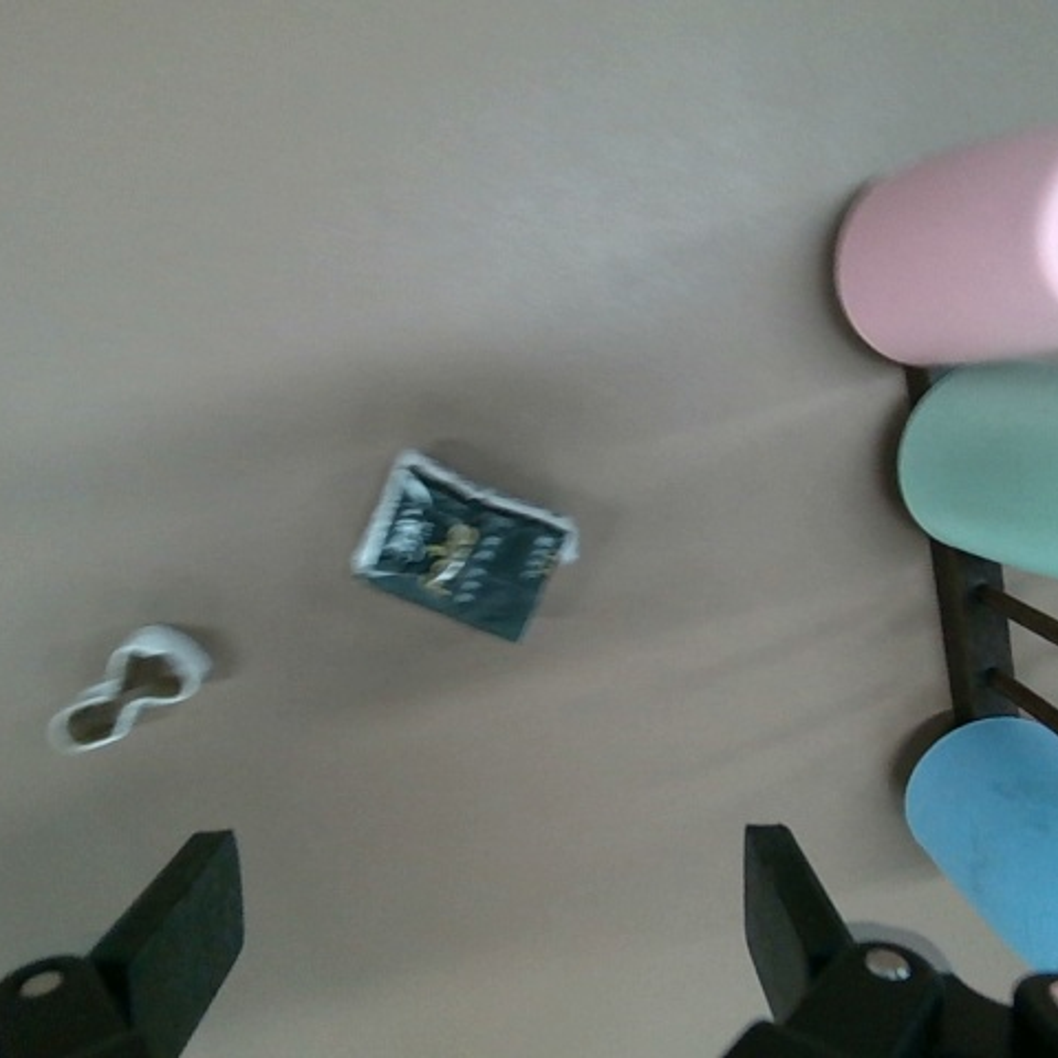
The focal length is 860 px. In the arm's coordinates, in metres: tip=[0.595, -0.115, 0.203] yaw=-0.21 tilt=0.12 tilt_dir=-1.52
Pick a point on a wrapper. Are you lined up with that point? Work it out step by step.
Wrapper: pixel (461, 543)
Where the gripper would land: (504, 572)
Gap right in the picture ≈ -0.017 m
Gap up in the picture ≈ 0.013 m
Picture right, in the arm's axes = (cos(yaw), sin(yaw)) = (cos(-0.21), sin(-0.21)) = (0.978, -0.208)
Picture up, in the arm's axes = (-sin(yaw), cos(yaw)) = (0.208, 0.978)
Move = gap right * picture right + gap up * picture up = -0.017 * (0.978, -0.208) + 0.013 * (0.208, 0.978) = (-0.014, 0.016) m
Target = tip + move = (0.595, -0.115) + (-0.014, 0.016) = (0.581, -0.099) m
Length of the move = sqrt((-0.014)^2 + 0.016^2) = 0.021 m
Lined up (within 0.02 m)? 0.021 >= 0.02, so no
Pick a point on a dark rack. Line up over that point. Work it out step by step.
Dark rack: pixel (970, 638)
Where the gripper would land: (504, 572)
Gap right in the picture ≈ 0.199 m
Gap up in the picture ≈ -0.033 m
Picture right, in the arm's axes = (cos(yaw), sin(yaw)) = (cos(-0.21), sin(-0.21)) = (0.978, -0.208)
Picture up, in the arm's axes = (-sin(yaw), cos(yaw)) = (0.208, 0.978)
Move = gap right * picture right + gap up * picture up = 0.199 * (0.978, -0.208) + (-0.033) * (0.208, 0.978) = (0.188, -0.074) m
Target = tip + move = (0.595, -0.115) + (0.188, -0.074) = (0.783, -0.189) m
Length of the move = sqrt(0.188^2 + (-0.074)^2) = 0.202 m
Lined up already (within 0.02 m)? 0.202 >= 0.02, so no
